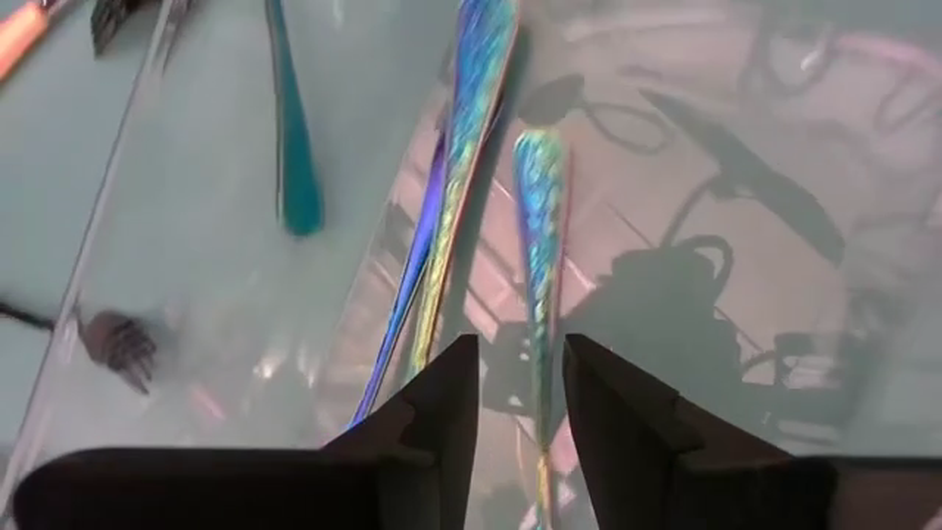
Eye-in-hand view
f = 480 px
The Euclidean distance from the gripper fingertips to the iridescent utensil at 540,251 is 3.9 cm.
